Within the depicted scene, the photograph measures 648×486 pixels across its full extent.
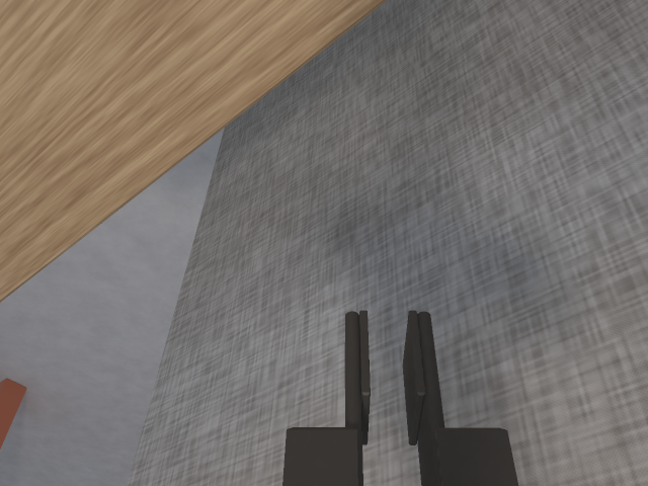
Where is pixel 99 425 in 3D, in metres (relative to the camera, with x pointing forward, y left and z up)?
(2.334, 0.831, -0.678)

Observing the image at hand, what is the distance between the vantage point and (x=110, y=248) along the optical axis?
166.7 cm

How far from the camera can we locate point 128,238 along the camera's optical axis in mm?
1638

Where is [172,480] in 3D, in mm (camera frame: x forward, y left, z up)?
(472, 114, -178)

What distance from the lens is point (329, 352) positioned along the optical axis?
0.43 metres

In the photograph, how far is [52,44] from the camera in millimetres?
285

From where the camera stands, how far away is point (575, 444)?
27.8 centimetres

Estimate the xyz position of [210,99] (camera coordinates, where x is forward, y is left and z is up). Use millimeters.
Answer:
(302, 55, 69)

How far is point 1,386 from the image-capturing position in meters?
2.11

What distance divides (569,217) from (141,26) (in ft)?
0.82

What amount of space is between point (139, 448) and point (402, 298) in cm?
27.6

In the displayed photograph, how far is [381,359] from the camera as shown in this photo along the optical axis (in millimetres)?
394

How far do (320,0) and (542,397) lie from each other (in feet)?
0.69

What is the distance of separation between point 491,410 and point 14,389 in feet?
7.12

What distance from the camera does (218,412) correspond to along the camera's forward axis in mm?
483

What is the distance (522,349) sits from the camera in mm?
326

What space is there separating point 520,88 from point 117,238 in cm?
136.6
